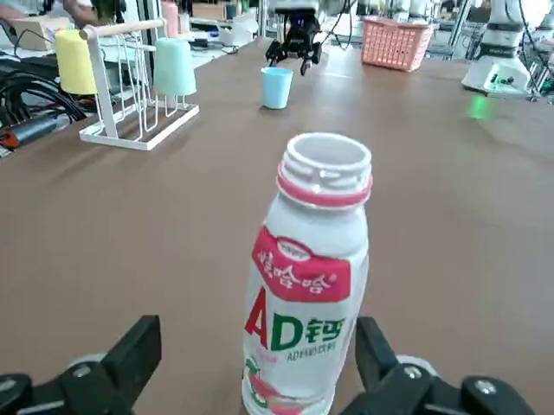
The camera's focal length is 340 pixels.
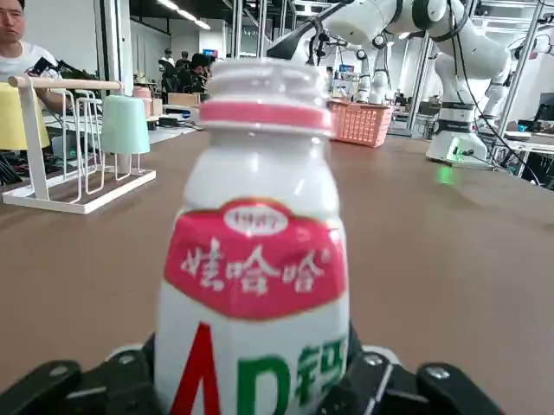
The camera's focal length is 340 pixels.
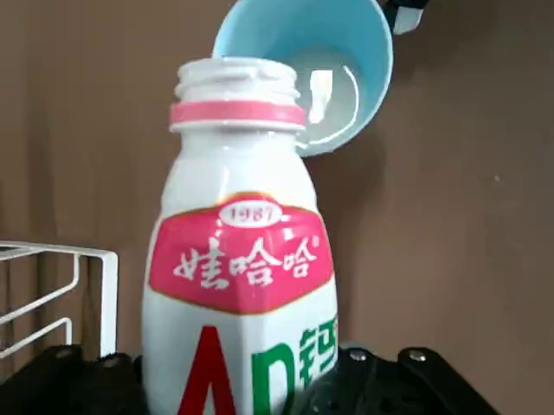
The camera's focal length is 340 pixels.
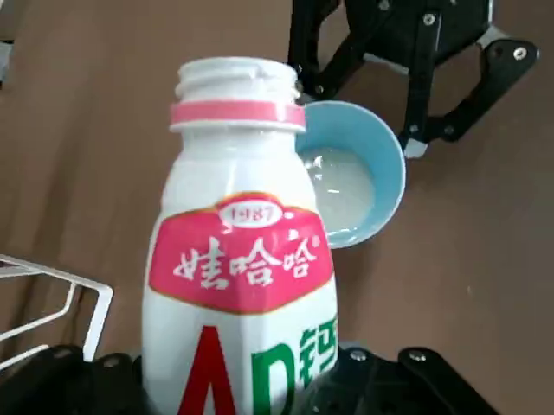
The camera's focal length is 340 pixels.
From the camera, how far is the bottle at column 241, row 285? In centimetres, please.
8 cm
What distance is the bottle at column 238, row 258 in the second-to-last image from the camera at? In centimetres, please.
8 cm
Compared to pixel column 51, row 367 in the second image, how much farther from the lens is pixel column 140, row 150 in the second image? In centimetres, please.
44 cm
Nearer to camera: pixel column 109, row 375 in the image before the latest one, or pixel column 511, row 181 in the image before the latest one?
pixel column 109, row 375 in the image before the latest one
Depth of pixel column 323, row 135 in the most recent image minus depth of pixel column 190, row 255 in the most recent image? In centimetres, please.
13 cm
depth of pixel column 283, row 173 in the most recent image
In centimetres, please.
9 cm
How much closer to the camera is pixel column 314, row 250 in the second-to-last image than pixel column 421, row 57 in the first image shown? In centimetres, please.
132 cm
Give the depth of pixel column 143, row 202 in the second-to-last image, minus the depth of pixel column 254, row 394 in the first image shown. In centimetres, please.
3 cm
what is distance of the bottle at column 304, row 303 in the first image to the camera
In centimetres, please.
15 cm
